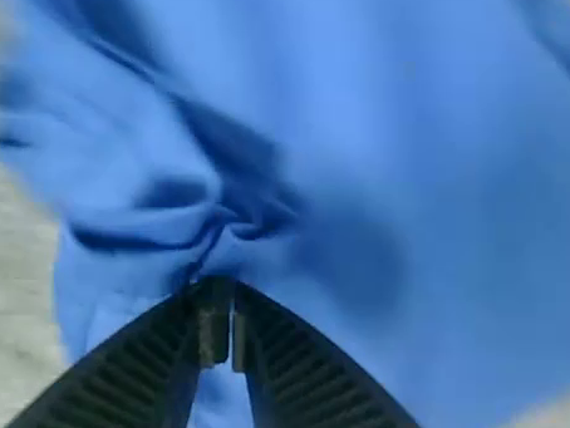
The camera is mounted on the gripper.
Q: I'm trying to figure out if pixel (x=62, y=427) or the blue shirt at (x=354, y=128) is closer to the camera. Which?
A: pixel (x=62, y=427)
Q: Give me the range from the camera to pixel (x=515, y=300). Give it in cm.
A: 15.2
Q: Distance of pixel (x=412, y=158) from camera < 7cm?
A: no
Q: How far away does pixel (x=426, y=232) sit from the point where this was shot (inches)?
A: 5.7
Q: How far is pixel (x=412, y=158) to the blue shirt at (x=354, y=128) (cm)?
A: 1.6
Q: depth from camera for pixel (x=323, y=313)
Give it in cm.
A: 15.6
